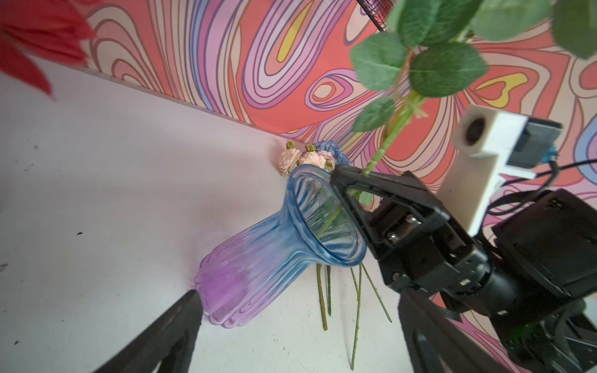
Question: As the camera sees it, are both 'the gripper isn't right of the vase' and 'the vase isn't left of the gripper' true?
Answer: no

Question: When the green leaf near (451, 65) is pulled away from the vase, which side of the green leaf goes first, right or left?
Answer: right

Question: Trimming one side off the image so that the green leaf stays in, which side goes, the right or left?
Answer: left

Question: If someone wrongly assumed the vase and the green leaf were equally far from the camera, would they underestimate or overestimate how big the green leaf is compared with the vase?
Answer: overestimate

